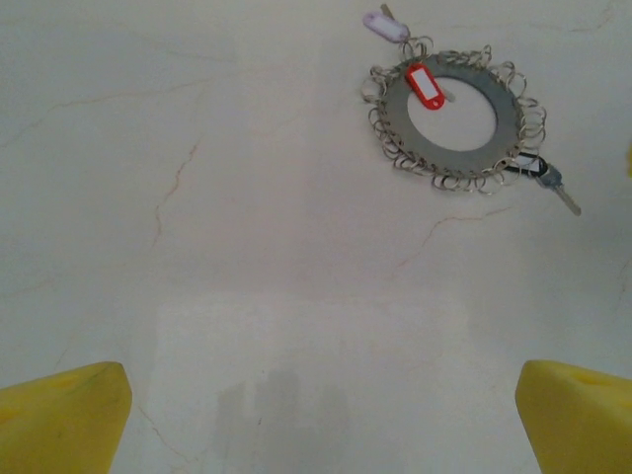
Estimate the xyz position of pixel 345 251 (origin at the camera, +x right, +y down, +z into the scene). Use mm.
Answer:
(22, 12, 300)

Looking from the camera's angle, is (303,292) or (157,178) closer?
(303,292)

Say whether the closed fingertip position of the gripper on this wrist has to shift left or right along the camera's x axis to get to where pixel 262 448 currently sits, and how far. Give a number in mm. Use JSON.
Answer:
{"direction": "left", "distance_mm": 36}

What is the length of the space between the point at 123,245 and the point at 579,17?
517 millimetres

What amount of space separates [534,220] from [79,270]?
1.179 feet

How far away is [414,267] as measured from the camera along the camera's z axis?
11.84 inches

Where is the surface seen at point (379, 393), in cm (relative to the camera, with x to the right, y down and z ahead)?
(4.3, 10.8, 26.5)

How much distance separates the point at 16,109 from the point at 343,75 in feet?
0.923

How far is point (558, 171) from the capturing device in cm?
34.5

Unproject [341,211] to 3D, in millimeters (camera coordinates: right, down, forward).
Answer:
(20, -20, 312)

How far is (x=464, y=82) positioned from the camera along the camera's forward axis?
1.229 feet

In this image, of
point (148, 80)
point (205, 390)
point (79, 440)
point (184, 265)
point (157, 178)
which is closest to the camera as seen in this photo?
point (79, 440)

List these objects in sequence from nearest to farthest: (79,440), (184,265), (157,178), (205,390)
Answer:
(79,440) → (205,390) → (184,265) → (157,178)

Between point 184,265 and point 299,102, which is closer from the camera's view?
point 184,265

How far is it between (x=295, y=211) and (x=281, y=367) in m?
0.118

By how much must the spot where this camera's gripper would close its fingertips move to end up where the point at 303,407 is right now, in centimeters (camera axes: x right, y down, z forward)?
(-1.0, 7.9, 16.4)

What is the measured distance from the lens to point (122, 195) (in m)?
0.300

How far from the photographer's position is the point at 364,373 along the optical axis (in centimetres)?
26.9

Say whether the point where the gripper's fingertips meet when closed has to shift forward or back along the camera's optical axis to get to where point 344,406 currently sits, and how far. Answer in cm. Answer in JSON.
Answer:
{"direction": "forward", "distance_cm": 16.6}

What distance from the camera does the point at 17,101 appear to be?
322mm

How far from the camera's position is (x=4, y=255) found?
0.275 meters

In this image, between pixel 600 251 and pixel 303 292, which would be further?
pixel 600 251

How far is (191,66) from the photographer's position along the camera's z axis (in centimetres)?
35.1

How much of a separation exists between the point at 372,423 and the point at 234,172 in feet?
0.700

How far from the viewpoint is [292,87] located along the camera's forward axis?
1.158ft

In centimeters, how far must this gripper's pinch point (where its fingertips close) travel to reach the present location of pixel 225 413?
18.8

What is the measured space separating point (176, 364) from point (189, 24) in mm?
312
